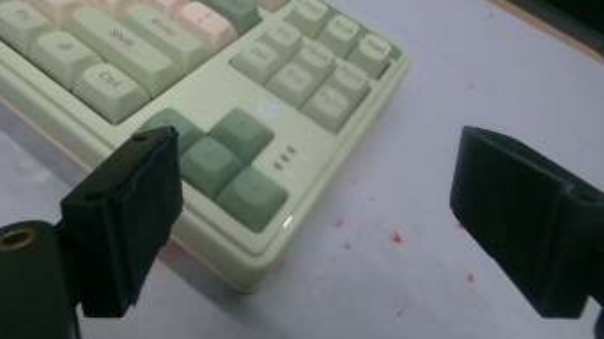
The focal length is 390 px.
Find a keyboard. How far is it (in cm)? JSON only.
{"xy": [126, 27], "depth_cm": 16.7}
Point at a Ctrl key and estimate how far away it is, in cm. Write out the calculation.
Pixel: (105, 89)
Endpoints: (84, 71), (133, 111)
Size in pixels = sqrt((133 - 84)^2 + (111 - 71)^2) = 63 px
Actual size ≈ 2.3 cm
Distance = focal length * actual size / size in pixels = 390 * 2.3 / 63 = 14.2 cm
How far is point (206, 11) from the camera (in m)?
0.18
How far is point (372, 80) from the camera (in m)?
0.19
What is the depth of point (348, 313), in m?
0.15
